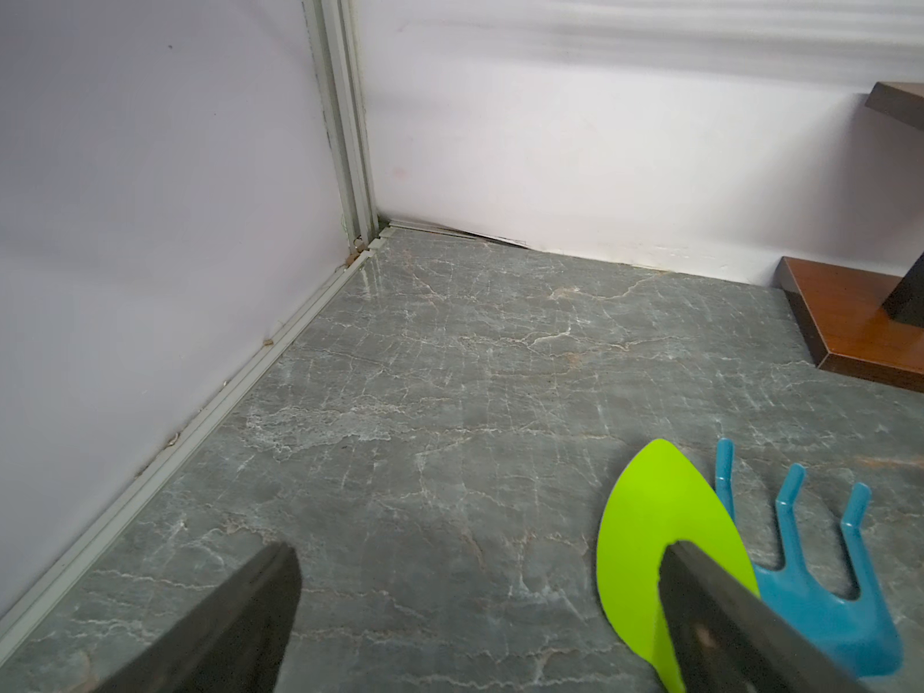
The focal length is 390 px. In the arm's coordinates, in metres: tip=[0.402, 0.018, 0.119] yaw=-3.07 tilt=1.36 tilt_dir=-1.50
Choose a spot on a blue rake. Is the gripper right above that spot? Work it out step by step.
Blue rake: at (850, 629)
Where the gripper would land: (466, 685)
Offset right in the image: about 0.174 m
Offset up in the image: about 0.019 m
Image right, in the arm's axes = (cos(yaw), sin(yaw)) = (cos(-3.07), sin(-3.07)) = (-0.997, -0.072)
Image up, in the arm's axes = (-sin(yaw), cos(yaw)) = (0.072, -0.997)
Move = offset right * image right + offset up * image up = 0.174 * (-0.997, -0.072) + 0.019 * (0.072, -0.997) = (-0.172, -0.031) m
New position = tip + move = (0.402, 0.018) + (-0.172, -0.031) = (0.230, -0.013) m
Distance to move = sqrt((-0.172)^2 + (-0.031)^2) = 0.175 m
Lined up (within 0.02 m)? 0.175 >= 0.02, so no
